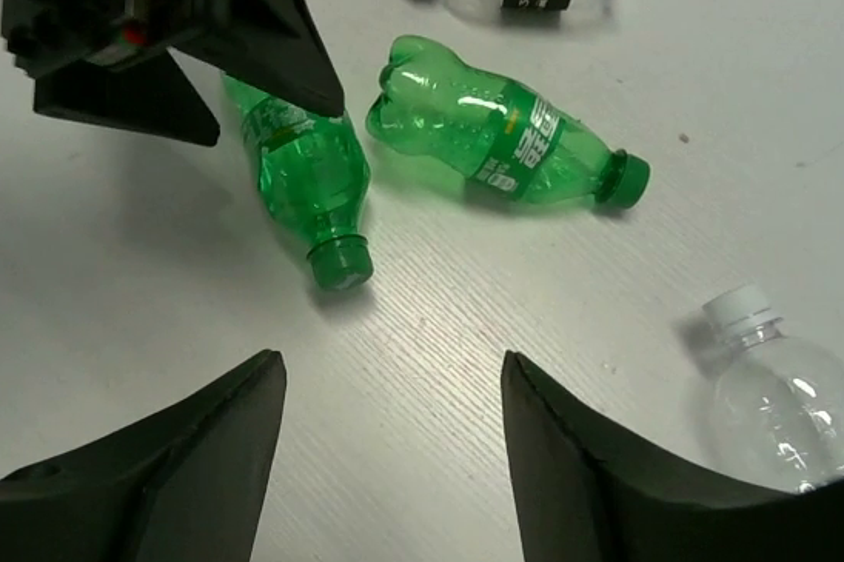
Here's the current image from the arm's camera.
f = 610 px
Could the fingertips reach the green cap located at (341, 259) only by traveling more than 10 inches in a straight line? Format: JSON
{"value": false}
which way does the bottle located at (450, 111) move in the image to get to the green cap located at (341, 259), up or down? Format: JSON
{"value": "down"}
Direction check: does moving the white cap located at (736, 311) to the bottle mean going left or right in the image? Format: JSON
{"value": "left"}
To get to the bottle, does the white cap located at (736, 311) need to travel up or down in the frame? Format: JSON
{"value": "up"}
